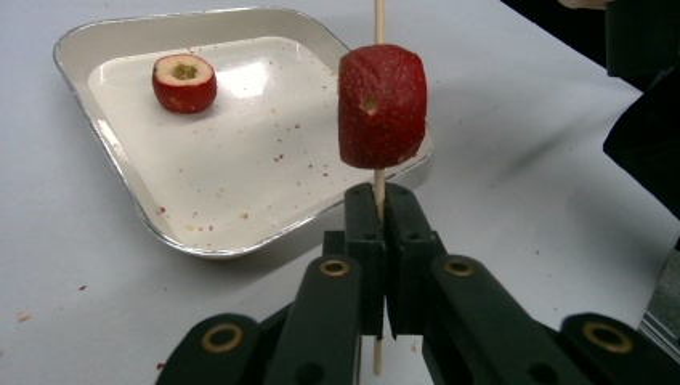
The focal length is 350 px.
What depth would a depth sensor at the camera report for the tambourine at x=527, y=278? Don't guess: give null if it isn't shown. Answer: null
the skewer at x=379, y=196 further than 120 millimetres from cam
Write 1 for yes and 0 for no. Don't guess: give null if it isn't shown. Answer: 0
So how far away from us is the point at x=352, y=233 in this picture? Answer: 74 millimetres or so.
